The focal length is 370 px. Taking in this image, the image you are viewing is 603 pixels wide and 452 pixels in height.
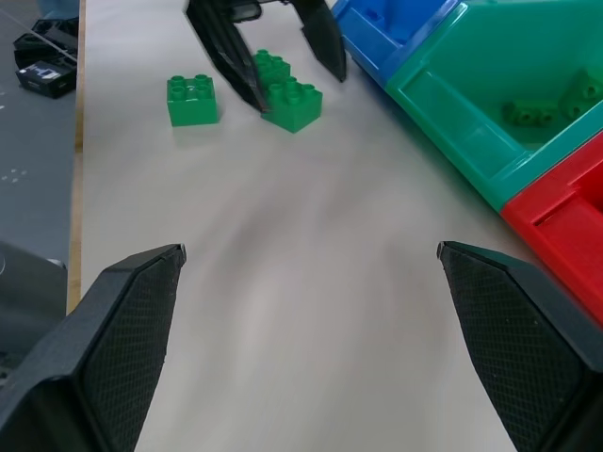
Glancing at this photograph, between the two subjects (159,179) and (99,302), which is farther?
(159,179)

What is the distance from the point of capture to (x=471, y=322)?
86mm

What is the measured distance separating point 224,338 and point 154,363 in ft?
0.243

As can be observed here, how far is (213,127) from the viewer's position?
250 millimetres

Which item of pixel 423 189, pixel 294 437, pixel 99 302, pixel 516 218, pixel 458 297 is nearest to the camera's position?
pixel 99 302

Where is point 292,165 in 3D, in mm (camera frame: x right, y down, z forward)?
(-2, -36, 227)

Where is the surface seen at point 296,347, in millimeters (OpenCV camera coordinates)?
(0, 49, 149)

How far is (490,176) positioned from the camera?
0.180 metres

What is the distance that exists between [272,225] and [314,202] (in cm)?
2.8

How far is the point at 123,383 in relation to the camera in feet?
0.210

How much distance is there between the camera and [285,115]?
24.7 centimetres

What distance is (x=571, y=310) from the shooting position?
6.4cm

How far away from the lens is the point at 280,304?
16.2 centimetres

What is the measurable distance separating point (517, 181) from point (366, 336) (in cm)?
10.1

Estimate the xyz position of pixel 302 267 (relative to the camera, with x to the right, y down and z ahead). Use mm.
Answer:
(3, 20, 175)

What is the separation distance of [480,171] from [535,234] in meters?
0.042

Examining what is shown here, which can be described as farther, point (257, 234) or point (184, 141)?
point (184, 141)

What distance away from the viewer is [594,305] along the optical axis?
0.144 metres

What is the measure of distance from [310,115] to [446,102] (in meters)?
0.089

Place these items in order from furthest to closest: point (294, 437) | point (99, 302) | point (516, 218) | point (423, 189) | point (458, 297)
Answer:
point (423, 189), point (516, 218), point (294, 437), point (458, 297), point (99, 302)

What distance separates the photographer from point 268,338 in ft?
0.495

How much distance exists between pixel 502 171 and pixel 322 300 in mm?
106
